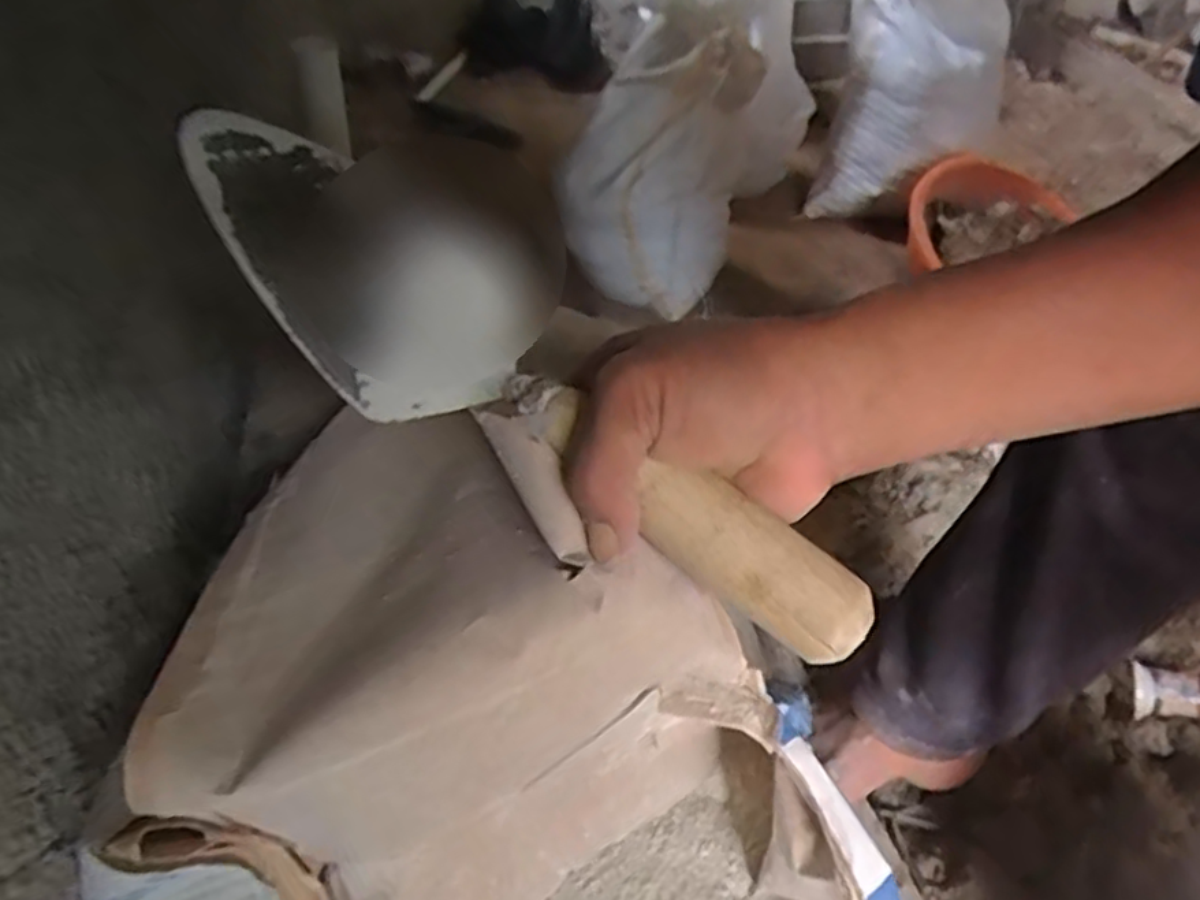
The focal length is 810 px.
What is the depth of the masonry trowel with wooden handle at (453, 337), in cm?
29.8
